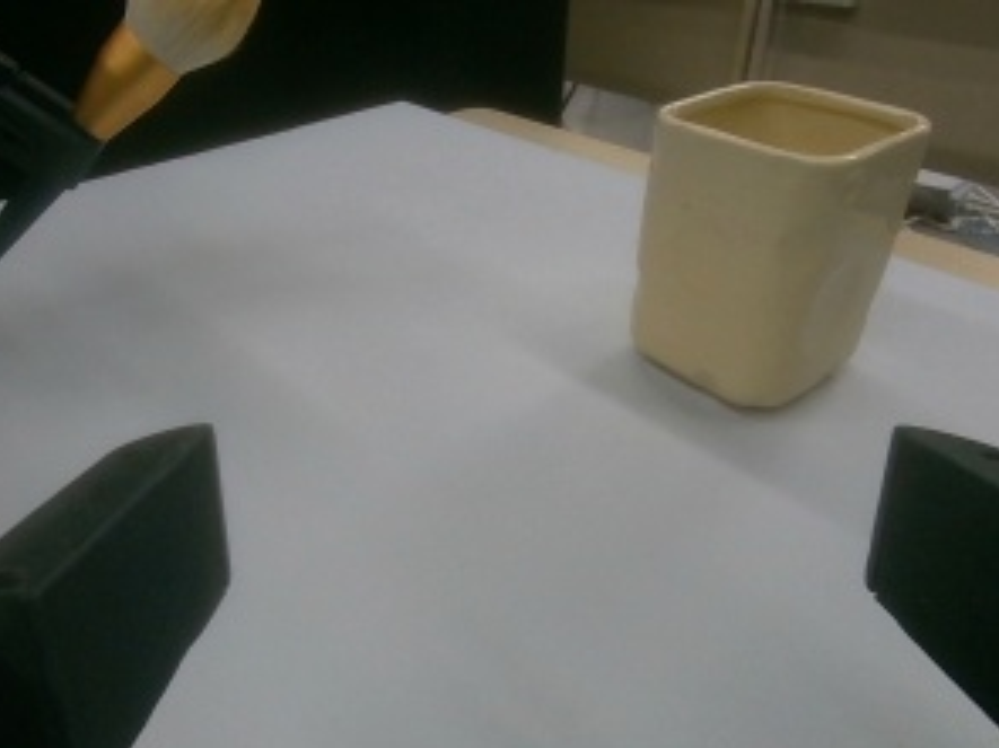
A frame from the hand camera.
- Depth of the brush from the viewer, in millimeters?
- 296mm
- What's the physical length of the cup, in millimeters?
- 136mm
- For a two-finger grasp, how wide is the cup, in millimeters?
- 95mm
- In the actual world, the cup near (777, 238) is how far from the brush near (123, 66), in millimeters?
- 263mm
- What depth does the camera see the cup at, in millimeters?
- 257mm
